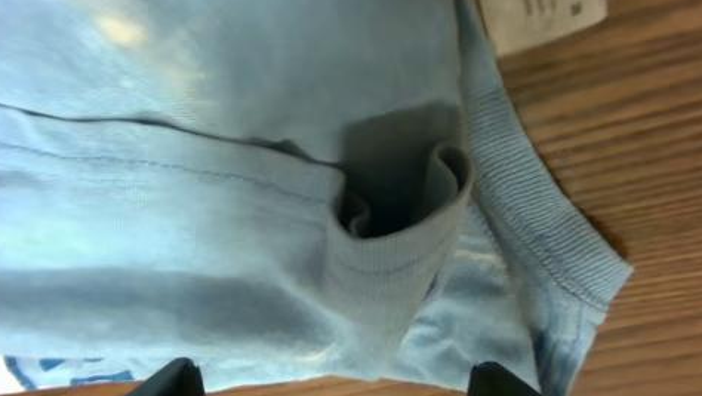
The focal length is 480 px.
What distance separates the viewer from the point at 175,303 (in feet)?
0.453

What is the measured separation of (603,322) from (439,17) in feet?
0.388

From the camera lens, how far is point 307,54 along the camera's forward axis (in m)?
0.089

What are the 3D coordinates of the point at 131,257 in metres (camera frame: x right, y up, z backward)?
(-0.063, -0.017, -0.134)

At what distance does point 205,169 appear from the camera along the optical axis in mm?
110

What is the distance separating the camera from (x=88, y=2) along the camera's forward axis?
0.086 meters

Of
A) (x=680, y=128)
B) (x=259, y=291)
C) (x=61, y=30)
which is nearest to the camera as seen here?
(x=61, y=30)

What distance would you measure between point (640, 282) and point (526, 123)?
0.219 feet

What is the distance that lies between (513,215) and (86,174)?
0.349 feet

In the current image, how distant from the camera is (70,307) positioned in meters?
0.142

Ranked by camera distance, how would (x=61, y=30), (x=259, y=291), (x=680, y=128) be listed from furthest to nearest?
(x=259, y=291)
(x=680, y=128)
(x=61, y=30)

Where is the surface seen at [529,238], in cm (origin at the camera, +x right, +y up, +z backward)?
(4.7, -1.1, -12.9)

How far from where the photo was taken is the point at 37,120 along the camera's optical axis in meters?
0.107

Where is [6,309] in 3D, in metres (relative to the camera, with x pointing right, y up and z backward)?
(-0.107, -0.034, -0.143)

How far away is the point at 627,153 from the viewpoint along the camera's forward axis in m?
0.118

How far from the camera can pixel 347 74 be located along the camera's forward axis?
0.303ft

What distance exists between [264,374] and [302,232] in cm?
7.0

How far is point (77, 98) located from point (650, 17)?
0.121 m

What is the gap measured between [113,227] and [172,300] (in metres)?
0.028

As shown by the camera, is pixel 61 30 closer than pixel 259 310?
Yes

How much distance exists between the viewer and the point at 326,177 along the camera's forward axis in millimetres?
107

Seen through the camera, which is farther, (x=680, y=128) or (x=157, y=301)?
(x=157, y=301)

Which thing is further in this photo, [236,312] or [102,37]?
[236,312]
